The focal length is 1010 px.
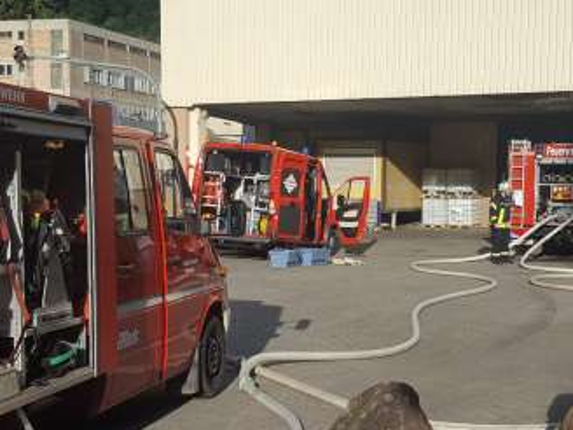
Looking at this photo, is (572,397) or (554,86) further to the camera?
(554,86)

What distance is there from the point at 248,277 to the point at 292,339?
22.4 ft

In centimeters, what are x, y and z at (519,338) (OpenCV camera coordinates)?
(264, 140, 1138)

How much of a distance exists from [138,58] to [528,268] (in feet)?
163

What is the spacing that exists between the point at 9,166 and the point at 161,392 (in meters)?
3.52

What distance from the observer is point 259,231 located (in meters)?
21.0

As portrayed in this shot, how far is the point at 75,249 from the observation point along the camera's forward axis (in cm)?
605

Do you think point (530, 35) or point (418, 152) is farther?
point (418, 152)

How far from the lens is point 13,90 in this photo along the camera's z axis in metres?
5.10

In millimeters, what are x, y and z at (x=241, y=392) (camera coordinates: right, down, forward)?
(-372, 1482, 8391)

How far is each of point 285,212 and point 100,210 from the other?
48.6 ft

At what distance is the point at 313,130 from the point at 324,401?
1114 inches

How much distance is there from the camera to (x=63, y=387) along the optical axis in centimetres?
564

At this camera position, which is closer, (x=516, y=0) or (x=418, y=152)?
(x=516, y=0)

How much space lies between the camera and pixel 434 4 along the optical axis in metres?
24.8

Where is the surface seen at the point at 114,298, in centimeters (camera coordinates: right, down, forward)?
(-106, 51, 620)

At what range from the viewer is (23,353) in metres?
5.43

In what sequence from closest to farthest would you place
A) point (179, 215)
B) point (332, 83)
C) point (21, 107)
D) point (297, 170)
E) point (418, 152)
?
point (21, 107)
point (179, 215)
point (297, 170)
point (332, 83)
point (418, 152)

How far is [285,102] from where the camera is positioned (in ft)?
89.6

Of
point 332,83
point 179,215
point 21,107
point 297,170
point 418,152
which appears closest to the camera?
point 21,107

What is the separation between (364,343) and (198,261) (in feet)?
11.5

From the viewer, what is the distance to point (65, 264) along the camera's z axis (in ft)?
19.6

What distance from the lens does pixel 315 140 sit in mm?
36132
